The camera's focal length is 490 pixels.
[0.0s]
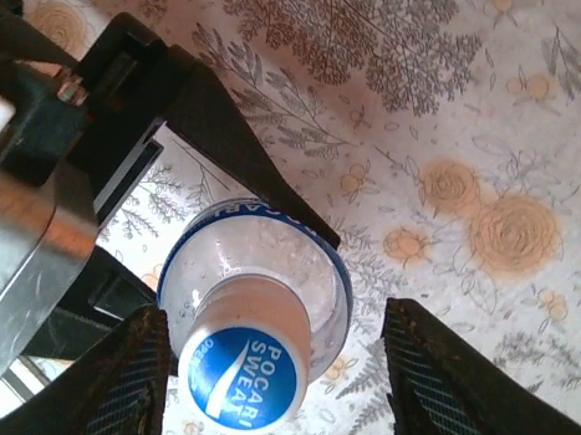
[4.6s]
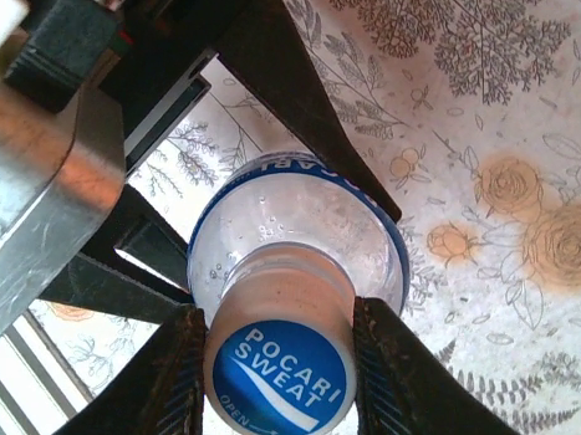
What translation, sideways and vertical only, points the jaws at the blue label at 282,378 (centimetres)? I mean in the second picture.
0.1 centimetres to the right and 0.4 centimetres down
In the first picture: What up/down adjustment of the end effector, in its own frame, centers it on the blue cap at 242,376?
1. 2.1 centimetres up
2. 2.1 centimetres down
2
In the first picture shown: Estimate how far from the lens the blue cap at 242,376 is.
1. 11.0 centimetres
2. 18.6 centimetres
1
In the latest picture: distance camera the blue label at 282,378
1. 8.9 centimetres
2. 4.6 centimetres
1
